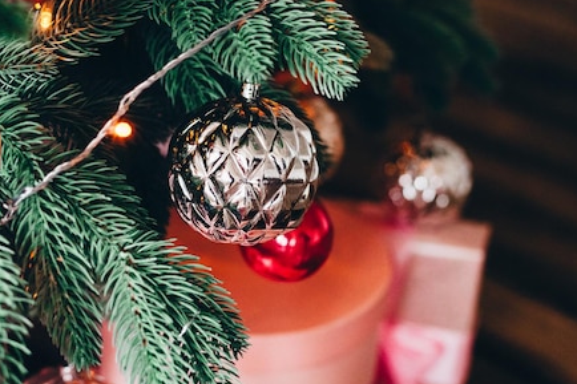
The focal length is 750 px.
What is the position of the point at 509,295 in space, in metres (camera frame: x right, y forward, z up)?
(0.31, 1.09, -0.15)

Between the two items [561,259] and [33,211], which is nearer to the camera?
[33,211]

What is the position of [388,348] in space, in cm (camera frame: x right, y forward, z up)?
(10, 79, -16)

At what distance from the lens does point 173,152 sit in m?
0.44

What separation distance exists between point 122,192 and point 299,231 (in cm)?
15

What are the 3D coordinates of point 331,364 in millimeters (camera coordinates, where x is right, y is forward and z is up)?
(34, 601, -136)

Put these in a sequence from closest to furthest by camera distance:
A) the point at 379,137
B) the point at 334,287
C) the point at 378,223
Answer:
the point at 334,287 < the point at 378,223 < the point at 379,137

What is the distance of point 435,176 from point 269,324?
0.99ft

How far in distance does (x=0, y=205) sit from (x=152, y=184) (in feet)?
0.38

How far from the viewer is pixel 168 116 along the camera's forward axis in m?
0.50

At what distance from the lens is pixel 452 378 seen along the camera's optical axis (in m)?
0.79

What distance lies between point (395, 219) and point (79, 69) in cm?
41

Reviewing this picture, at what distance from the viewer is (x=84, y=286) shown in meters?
0.43

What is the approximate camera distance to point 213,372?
15.8 inches

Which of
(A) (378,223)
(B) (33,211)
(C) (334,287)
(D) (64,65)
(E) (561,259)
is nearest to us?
(B) (33,211)

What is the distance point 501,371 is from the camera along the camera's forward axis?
98 cm

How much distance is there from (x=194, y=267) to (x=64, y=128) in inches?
4.8

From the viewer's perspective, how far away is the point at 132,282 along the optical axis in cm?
40

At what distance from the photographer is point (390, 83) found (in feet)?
2.46

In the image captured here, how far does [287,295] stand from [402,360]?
0.23 m

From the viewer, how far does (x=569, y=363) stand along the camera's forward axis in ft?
3.24

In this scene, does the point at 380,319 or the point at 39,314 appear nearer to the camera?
the point at 39,314

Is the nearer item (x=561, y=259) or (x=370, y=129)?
(x=370, y=129)
